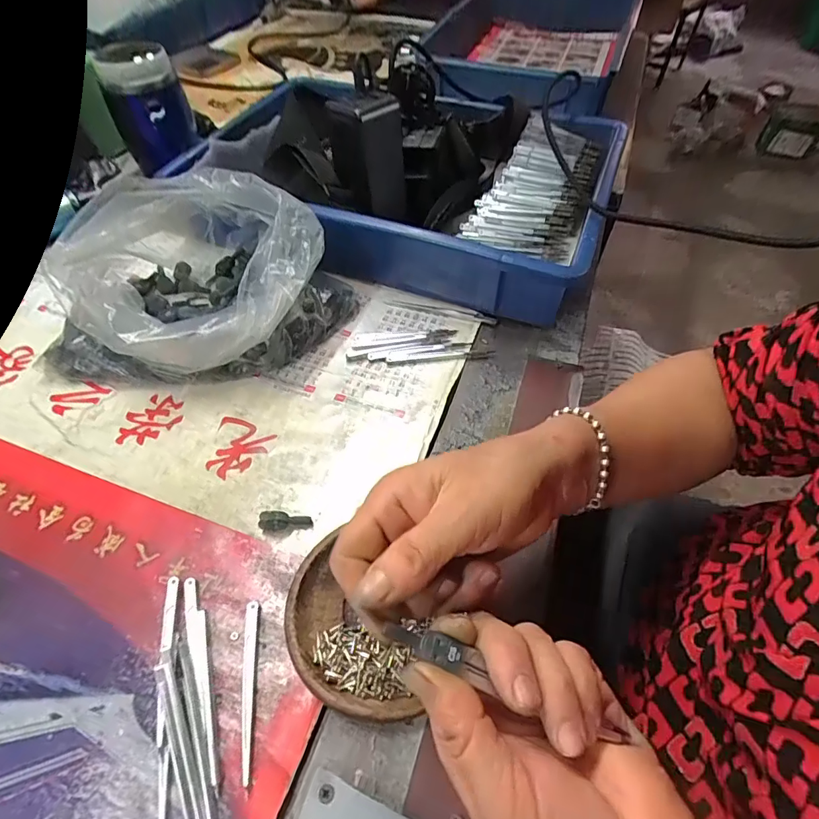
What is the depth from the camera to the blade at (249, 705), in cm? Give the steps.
Edges: (253, 601), (243, 787)
Actual size parallel to the image plane ≈ 10.7 cm
Apparent size = √((253 − 243)² + (787 − 601)²) = 186 px
Focal length ≈ 470 px
Distance from the camera = focal length × actual size ÷ apparent size = 470 × 10.7 ÷ 186 = 27.0 cm
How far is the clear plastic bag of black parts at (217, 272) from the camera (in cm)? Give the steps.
Edges: (38, 272), (323, 256)
Actual size parallel to the image plane ≈ 25.5 cm
Apparent size = √((323 − 38)² + (272 − 256)²) = 285 px
Distance from the camera = focal length × actual size ÷ apparent size = 470 × 25.5 ÷ 285 = 42.1 cm
